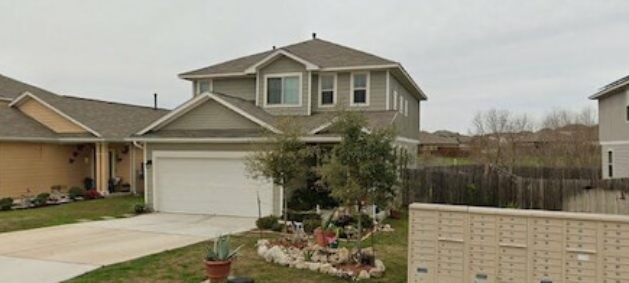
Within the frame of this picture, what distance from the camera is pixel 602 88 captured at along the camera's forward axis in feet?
57.9

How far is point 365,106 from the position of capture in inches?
664

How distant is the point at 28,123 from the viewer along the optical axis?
20160 millimetres

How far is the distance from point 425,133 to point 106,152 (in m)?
45.6

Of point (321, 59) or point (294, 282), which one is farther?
point (321, 59)

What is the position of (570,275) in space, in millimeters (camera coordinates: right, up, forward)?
(3114, -1626, 4973)

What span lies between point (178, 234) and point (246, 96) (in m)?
8.60

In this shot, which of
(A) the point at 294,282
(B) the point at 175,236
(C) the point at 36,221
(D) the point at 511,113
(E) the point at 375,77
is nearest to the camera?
(A) the point at 294,282

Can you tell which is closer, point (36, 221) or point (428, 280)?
point (428, 280)

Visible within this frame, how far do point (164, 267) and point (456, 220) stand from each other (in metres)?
5.51

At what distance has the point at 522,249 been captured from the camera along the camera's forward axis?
16.9 ft

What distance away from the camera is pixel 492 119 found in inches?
1396

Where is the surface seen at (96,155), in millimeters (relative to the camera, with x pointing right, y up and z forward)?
(-10955, -689, 21086)

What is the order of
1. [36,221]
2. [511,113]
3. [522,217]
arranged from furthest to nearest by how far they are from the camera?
[511,113], [36,221], [522,217]

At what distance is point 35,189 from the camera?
18.9 m

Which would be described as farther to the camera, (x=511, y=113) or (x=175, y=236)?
(x=511, y=113)

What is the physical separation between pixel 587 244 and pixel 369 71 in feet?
41.2

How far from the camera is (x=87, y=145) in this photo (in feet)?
70.9

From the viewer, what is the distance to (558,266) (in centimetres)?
502

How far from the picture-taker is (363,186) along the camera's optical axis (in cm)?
772

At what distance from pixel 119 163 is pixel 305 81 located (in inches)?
464

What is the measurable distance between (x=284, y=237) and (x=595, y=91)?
16.7m

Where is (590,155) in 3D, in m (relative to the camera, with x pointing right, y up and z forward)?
(17.70, -0.88, 26.27)
